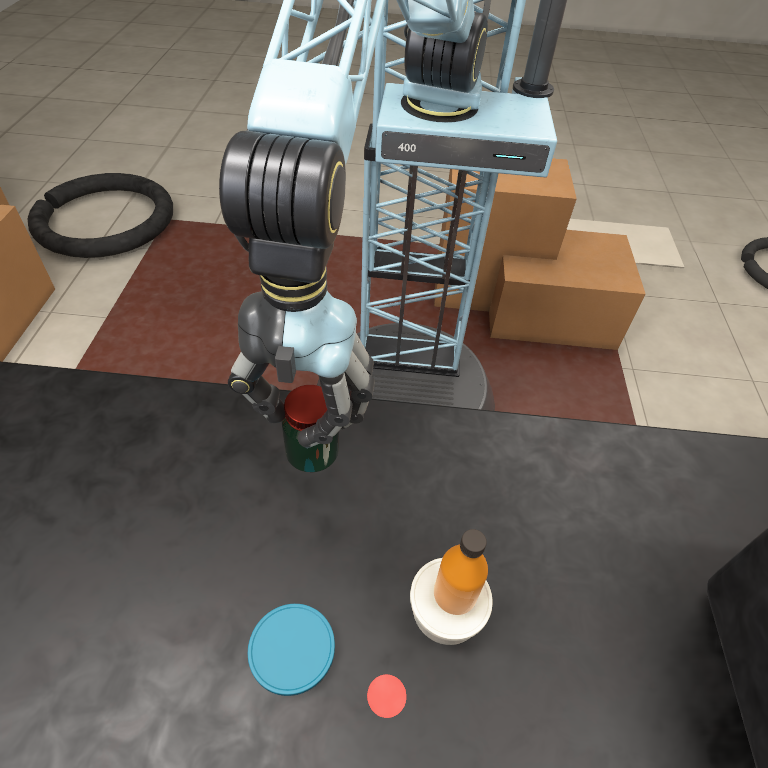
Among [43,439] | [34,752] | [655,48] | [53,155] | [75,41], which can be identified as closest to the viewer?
[34,752]

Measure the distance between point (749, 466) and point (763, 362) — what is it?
65.92 inches

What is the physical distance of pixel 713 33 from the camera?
5166mm

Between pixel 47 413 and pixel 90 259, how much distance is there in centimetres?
188.7

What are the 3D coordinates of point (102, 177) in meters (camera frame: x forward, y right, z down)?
(3.064, -1.494, -1.096)

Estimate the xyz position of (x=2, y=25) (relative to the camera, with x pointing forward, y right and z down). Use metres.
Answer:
(4.639, -3.065, -2.880)

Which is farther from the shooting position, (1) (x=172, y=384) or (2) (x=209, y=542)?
(1) (x=172, y=384)

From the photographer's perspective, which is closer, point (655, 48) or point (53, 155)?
point (53, 155)

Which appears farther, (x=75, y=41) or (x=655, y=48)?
(x=655, y=48)

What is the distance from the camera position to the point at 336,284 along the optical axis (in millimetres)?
2691

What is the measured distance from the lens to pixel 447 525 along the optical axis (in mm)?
1011

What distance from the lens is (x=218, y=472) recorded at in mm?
1060

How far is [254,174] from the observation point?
1.373ft

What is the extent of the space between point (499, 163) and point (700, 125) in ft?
12.257

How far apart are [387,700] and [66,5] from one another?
6257 mm

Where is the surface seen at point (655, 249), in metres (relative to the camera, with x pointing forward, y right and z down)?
(2.994, 1.408, -0.697)

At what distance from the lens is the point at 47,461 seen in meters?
1.058

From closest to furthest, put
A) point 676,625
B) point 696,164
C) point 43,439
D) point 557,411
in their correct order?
1. point 676,625
2. point 43,439
3. point 557,411
4. point 696,164

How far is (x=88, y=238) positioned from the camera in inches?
106.66

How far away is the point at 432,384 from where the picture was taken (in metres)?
1.908

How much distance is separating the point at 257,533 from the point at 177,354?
1550mm

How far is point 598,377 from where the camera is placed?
2.378 meters

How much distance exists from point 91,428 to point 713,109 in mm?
4775
